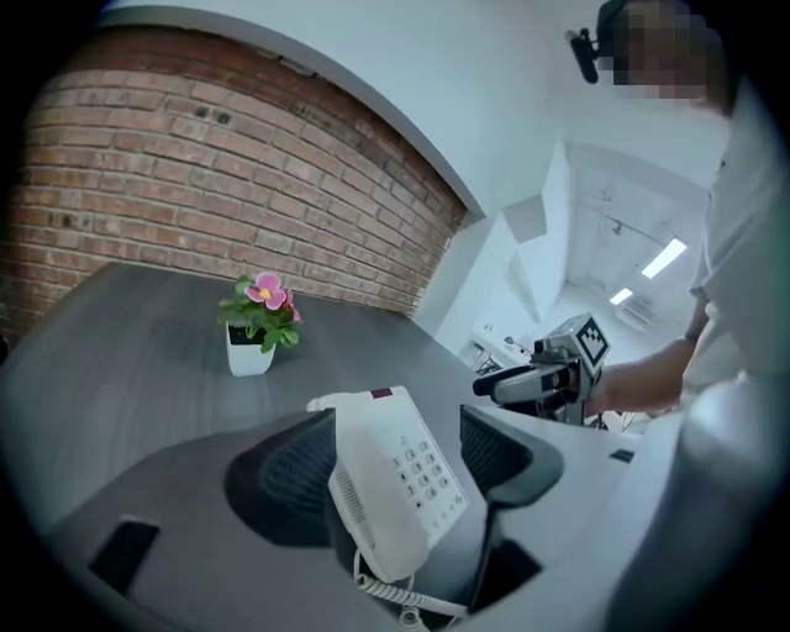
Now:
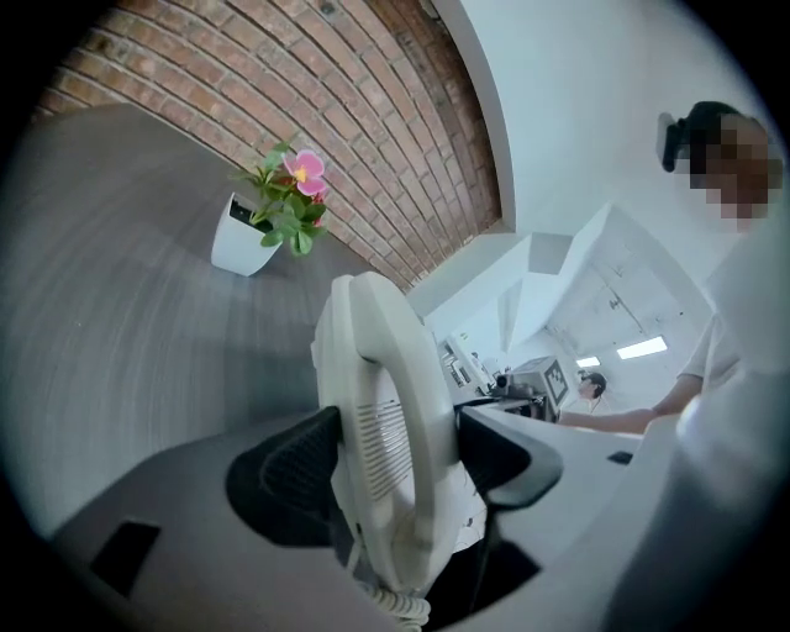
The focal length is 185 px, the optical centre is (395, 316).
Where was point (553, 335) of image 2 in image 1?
[578, 285]
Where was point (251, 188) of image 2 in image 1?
[236, 314]
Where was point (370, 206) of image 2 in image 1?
[345, 260]
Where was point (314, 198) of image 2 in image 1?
[281, 308]
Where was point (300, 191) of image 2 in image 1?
[269, 309]
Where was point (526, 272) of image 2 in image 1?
[516, 244]
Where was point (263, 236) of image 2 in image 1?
[260, 346]
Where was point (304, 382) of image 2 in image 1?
hidden
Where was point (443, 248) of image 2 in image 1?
[428, 262]
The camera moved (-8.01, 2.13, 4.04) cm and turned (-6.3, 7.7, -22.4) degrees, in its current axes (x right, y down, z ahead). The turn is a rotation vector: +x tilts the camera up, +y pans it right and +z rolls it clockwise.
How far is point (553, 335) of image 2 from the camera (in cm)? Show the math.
Same point in image 1: (578, 285)
Lens distortion: too large to triangulate
Depth ≈ 418.9 cm
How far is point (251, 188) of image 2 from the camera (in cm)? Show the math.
Same point in image 1: (236, 314)
Lens distortion: too large to triangulate
Depth ≈ 15.1 cm
